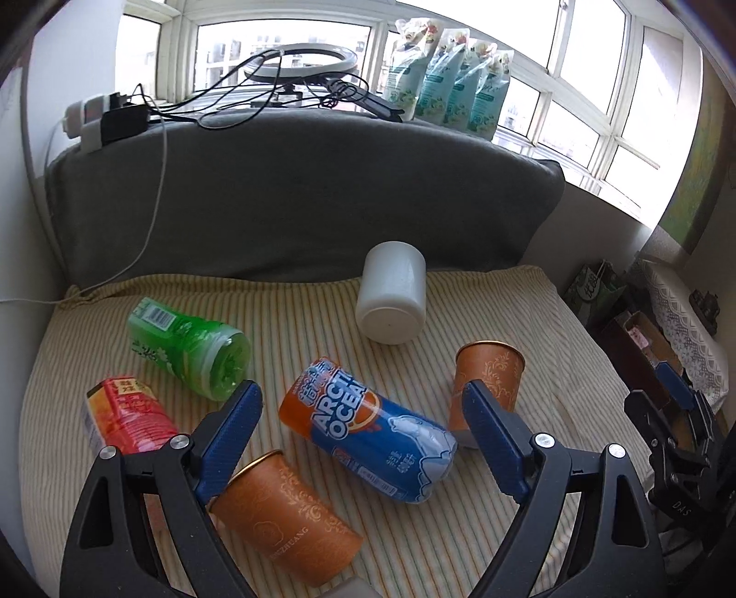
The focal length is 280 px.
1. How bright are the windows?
Very bright, mostly overexposed.
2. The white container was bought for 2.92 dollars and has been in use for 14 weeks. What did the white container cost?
The white container cost 2.92 dollars.
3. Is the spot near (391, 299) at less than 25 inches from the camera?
Yep.
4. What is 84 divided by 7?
84 divided by 7 is 12.
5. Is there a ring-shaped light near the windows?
Yes, there is.
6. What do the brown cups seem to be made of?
The brown cups seem to be made of paper.
